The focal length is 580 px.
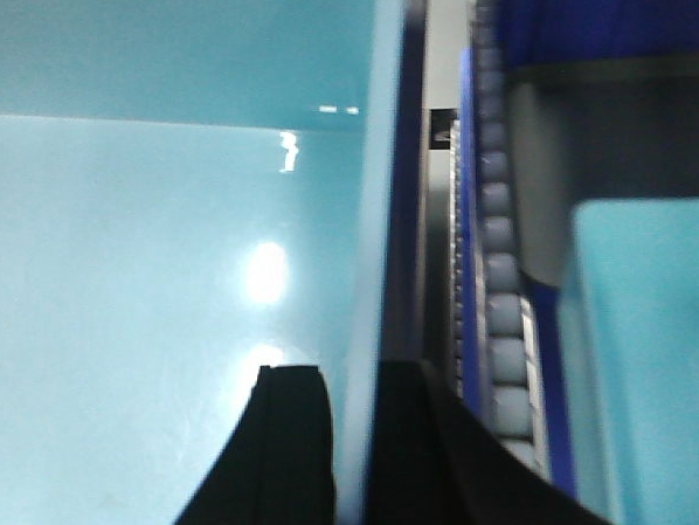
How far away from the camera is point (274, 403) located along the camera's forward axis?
0.323 feet

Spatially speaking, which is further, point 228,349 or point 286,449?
point 228,349

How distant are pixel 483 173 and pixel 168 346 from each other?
1.144 ft

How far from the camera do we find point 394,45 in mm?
134

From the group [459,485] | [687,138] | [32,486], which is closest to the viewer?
[459,485]

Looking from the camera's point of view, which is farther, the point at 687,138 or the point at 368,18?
the point at 687,138

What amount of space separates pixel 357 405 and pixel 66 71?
0.216 metres

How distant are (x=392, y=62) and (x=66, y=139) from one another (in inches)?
6.69

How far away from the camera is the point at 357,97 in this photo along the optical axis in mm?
250

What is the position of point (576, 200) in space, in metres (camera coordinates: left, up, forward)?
(-0.183, 0.050, 0.471)

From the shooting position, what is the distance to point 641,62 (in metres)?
0.526

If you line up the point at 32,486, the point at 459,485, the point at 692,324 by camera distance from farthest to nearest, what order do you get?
the point at 692,324 > the point at 32,486 > the point at 459,485

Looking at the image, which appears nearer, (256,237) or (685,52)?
(256,237)

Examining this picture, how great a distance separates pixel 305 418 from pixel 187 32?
178 mm

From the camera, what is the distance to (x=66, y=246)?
21.8cm

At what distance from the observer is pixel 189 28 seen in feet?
0.723

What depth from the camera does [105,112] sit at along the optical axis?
0.807 ft

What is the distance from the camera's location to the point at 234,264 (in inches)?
8.72

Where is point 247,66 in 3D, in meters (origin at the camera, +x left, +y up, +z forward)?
(0.041, 0.080, 0.231)

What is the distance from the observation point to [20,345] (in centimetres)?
21.8

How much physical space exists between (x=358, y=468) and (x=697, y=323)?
0.338m

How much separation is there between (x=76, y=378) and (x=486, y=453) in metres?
0.173

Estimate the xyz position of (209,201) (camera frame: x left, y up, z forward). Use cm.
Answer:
(5.5, 2.4, 22.4)
